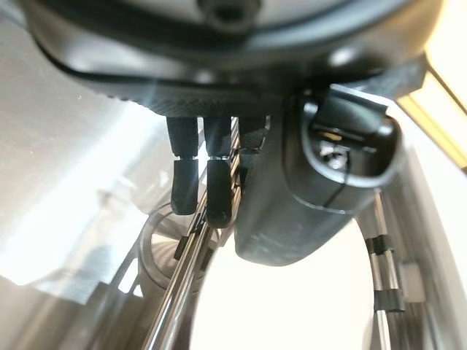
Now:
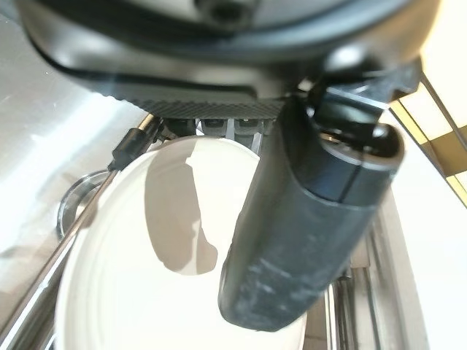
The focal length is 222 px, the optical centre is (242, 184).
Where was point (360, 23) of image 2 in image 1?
on the gripper
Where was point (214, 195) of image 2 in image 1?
hidden
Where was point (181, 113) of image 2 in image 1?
on the gripper
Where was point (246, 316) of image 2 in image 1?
on the gripper
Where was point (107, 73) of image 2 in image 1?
on the gripper
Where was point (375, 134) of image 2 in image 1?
on the gripper
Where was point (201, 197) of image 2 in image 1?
hidden
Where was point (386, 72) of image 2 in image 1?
on the gripper
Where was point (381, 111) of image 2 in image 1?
on the gripper
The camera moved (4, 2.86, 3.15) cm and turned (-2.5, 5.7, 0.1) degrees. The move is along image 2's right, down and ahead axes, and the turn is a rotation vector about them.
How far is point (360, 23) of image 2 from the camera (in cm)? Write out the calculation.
Match in image 1: it moves with the camera, so can't triangulate
Depth ≈ 4.2 cm
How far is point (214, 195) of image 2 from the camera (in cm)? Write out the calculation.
Match in image 1: hidden, so can't triangulate
Depth ≈ 16.1 cm
